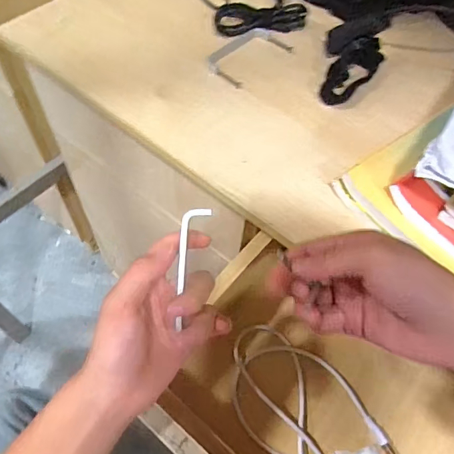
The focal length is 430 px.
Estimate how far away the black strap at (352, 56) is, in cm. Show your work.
Edge pixels: (357, 18), (344, 103)
Actual span: about 9.7 cm
Span in pixels = sqrt((357 - 344)^2 + (103 - 18)^2) = 86 px
Depth = focal length * actual span / span in pixels = 430 * 9.7 / 86 = 48.5 cm
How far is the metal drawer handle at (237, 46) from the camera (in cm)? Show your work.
Edge pixels: (217, 75), (275, 35)
Actual span: about 8.7 cm
Span in pixels = sqrt((275 - 217)^2 + (75 - 35)^2) = 70 px
Depth = focal length * actual span / span in pixels = 430 * 8.7 / 70 = 53.4 cm
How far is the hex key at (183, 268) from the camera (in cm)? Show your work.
Edge pixels: (207, 208), (175, 329)
Actual span: about 9.5 cm
Span in pixels = sqrt((207 - 175)^2 + (329 - 208)^2) = 125 px
Depth = focal length * actual span / span in pixels = 430 * 9.5 / 125 = 32.7 cm
